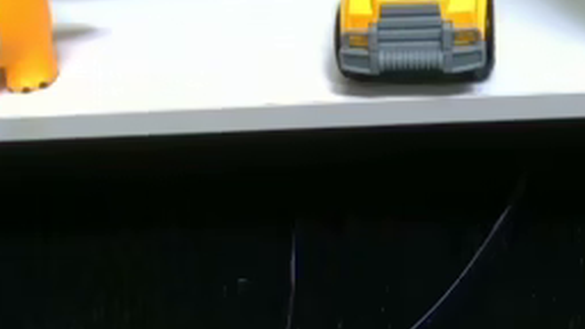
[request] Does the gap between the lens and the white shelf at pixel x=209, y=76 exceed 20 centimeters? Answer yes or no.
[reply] Yes
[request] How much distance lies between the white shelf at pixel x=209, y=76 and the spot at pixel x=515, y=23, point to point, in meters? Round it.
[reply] Roughly 0.14 meters
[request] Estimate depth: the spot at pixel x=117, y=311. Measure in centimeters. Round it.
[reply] Roughly 35 centimeters
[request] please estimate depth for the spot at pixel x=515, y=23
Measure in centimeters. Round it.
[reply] Roughly 34 centimeters
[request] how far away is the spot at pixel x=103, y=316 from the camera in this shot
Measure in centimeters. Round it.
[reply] Roughly 35 centimeters
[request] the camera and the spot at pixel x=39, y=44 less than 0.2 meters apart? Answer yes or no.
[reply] No
